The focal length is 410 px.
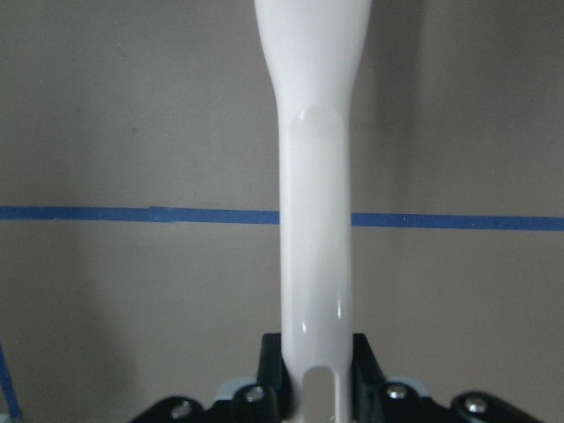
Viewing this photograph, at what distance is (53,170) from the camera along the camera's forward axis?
0.873 feet

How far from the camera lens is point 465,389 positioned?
0.32 meters

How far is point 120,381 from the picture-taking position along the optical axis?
32.6 centimetres

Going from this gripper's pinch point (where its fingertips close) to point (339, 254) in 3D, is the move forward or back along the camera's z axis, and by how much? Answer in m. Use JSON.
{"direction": "back", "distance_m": 0.024}

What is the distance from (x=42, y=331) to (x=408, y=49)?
12.89 inches

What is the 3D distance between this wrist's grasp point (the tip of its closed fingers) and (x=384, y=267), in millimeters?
138

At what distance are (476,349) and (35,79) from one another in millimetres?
353

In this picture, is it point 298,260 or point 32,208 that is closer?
point 298,260

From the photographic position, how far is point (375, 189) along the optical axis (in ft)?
0.87

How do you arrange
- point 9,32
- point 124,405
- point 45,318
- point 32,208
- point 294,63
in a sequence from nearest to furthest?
point 294,63 → point 9,32 → point 32,208 → point 45,318 → point 124,405

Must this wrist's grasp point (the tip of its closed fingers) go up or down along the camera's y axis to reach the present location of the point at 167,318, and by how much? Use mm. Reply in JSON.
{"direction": "down", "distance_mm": 22}

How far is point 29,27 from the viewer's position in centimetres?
23.5

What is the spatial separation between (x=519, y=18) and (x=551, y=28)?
0.77 inches

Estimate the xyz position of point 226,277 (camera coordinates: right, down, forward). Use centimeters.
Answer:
(-4.4, 4.9, 29.0)

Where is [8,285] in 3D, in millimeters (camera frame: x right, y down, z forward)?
(-206, 57, 298)

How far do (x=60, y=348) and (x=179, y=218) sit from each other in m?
0.15

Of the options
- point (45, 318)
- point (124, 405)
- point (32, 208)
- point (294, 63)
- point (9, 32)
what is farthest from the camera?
point (124, 405)

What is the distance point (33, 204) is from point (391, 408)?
267 mm

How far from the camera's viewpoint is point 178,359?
317mm

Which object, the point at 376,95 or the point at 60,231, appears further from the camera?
the point at 60,231

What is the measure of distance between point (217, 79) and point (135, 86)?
50 mm

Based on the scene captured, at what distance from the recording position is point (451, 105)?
0.802ft

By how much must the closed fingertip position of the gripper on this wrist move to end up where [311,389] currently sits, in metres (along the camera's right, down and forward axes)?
(0.000, 0.019, 0.019)

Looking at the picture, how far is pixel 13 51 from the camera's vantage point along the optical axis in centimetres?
24.0

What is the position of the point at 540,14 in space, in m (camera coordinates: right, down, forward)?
(0.142, -0.109, 0.226)

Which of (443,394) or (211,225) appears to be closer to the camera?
(211,225)

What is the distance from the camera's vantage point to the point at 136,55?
0.784 feet
